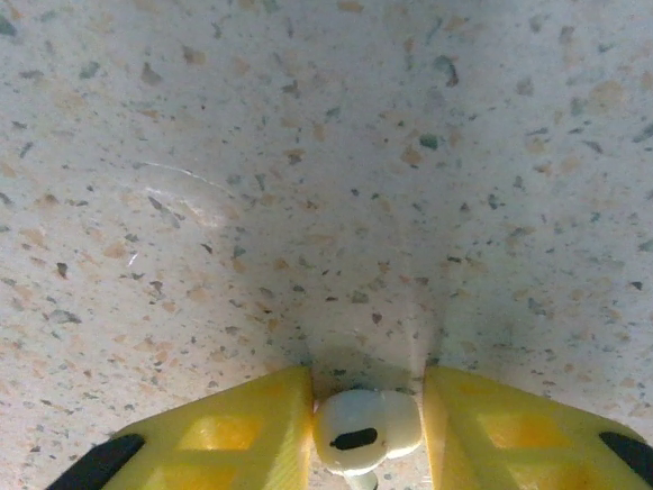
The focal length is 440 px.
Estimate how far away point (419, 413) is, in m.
0.095
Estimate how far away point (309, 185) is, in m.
0.071
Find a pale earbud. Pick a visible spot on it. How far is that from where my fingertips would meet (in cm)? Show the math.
Where the fingertips would meet: pixel (367, 388), depth ≈ 9.3 cm
Pale earbud: pixel (363, 427), depth ≈ 8.6 cm
Forward = object depth − fingertip depth = 8.6 − 9.3 = -0.7 cm
Right of the fingertips ≈ -0.1 cm
Down from the fingertips ≈ 0.5 cm
Distance = √(forward² + right² + down²) = √((-0.7)² + (-0.1)² + 0.5²) = 0.9 cm
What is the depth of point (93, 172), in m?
0.072
